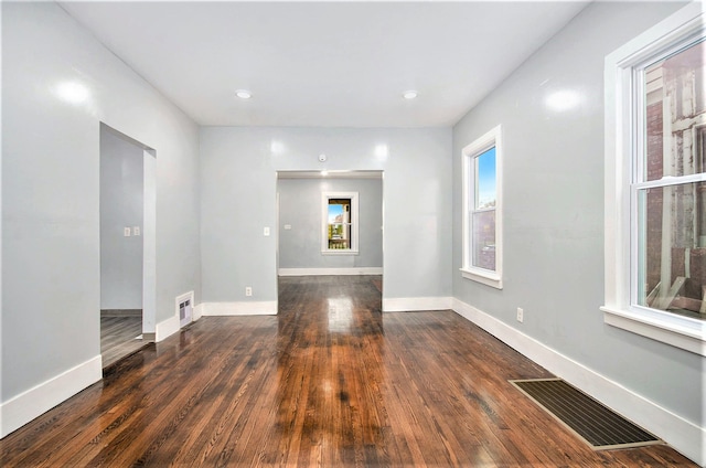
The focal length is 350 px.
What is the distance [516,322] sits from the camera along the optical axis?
324cm

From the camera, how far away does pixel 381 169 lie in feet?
16.1

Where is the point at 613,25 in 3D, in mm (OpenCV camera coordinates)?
(1585, -1264, 2127)

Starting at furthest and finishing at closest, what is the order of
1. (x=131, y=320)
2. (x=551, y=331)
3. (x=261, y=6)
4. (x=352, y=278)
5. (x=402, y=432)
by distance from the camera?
1. (x=352, y=278)
2. (x=131, y=320)
3. (x=551, y=331)
4. (x=261, y=6)
5. (x=402, y=432)

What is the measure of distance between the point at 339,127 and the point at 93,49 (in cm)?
284

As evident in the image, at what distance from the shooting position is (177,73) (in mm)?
3188

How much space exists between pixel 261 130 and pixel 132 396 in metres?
3.52

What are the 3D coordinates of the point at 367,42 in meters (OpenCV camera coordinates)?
(0.11, -1.47, 2.69)

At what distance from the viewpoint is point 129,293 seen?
4.51m

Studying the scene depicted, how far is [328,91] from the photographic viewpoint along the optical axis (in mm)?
3596

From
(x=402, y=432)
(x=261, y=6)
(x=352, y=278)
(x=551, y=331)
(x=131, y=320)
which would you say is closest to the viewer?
(x=402, y=432)

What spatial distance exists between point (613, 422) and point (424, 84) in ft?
9.97

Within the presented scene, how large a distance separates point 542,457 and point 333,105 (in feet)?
11.9

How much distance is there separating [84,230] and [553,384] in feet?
11.5

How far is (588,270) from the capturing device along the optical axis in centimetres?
235

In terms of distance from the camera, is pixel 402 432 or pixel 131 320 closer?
pixel 402 432

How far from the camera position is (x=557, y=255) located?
2664 millimetres

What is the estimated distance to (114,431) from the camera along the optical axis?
1932mm

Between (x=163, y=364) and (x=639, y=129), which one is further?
(x=163, y=364)

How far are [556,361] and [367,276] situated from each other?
6.51 metres

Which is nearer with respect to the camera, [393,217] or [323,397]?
[323,397]

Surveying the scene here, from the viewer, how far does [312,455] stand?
1.71 meters

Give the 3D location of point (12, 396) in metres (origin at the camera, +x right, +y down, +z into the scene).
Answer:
(-1.86, 0.89, 1.92)
